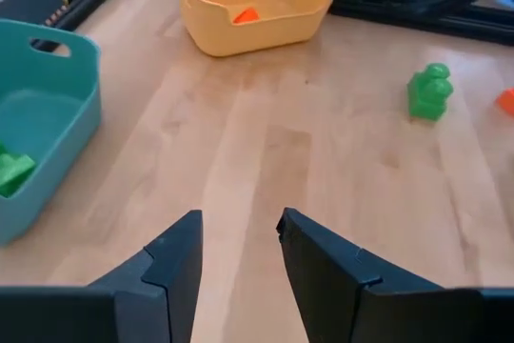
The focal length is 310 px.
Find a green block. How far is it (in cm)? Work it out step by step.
Position in the image: (430, 87)
Endpoints: (430, 64), (430, 119)
Size in pixels = 119 - 64 = 55 px
Real size ≈ 6.6 cm
Depth = focal length × real size / size in pixels = 310 × 6.6 / 55 = 37.2 cm
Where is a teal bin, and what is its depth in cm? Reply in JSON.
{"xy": [5, 89], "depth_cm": 33.3}
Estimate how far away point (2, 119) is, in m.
0.32
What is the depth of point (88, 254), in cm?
24.8
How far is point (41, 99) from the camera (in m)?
0.34
